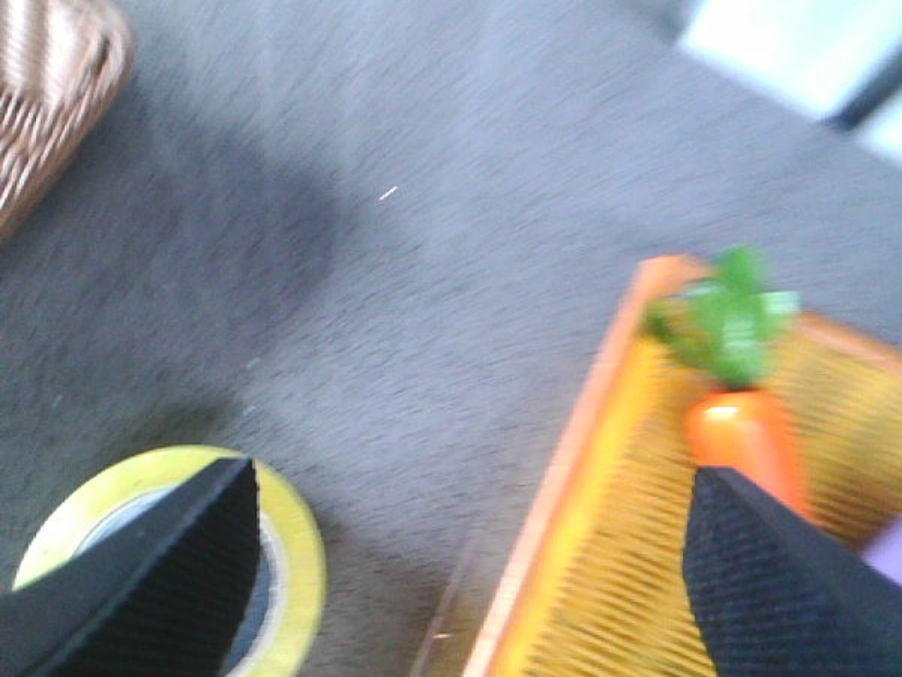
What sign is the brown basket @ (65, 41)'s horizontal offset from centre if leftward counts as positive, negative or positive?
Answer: positive
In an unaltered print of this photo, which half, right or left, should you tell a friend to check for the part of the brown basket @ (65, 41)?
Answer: left
